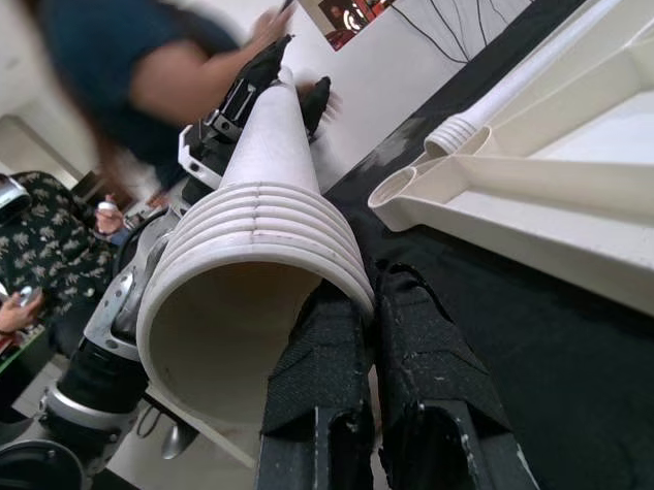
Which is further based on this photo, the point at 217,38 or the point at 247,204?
the point at 217,38

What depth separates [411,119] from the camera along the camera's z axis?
0.730 metres

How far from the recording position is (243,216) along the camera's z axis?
0.082 metres

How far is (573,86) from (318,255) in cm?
33.4

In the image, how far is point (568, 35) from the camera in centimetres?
41.1

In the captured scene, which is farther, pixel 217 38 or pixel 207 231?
pixel 217 38

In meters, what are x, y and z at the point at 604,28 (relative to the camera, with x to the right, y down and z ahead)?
(0.265, -0.207, 0.396)

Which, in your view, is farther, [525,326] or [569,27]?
[569,27]

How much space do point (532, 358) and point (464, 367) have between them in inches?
6.78

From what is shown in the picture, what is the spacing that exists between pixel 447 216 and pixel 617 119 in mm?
140

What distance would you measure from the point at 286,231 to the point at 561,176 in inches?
9.57

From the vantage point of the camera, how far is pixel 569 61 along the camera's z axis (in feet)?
1.296

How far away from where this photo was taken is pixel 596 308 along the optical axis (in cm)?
20.4

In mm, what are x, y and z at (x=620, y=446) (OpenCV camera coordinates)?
(111, 76, 159)

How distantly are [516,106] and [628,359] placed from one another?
0.285m

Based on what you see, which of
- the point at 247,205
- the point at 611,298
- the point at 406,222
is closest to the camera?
the point at 247,205

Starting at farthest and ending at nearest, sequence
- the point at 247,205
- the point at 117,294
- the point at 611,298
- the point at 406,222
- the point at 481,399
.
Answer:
the point at 406,222, the point at 117,294, the point at 611,298, the point at 247,205, the point at 481,399

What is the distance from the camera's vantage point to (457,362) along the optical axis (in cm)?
6.3

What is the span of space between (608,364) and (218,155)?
0.287 metres

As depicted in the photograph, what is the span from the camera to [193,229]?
83 mm

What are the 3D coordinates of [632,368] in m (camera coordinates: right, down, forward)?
(0.127, 0.052, 0.174)

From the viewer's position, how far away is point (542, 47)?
16.65 inches

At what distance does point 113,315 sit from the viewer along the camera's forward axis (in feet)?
0.943
